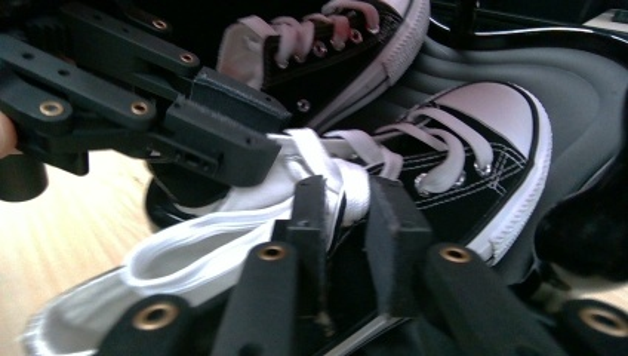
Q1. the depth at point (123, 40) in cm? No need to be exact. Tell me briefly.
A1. Point (123, 40) sits 13 cm from the camera.

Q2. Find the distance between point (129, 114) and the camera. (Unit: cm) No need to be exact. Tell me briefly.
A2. The camera is separated from point (129, 114) by 8 cm.

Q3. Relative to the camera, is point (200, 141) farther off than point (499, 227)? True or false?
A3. False

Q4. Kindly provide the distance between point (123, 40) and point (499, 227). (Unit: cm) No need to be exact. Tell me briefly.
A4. distance from point (123, 40) to point (499, 227) is roughly 17 cm

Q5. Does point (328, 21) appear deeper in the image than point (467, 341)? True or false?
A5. True

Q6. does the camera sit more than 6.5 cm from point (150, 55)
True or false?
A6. True

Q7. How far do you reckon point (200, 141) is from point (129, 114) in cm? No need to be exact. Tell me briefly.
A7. A string stretched from point (200, 141) to point (129, 114) would measure 2 cm.

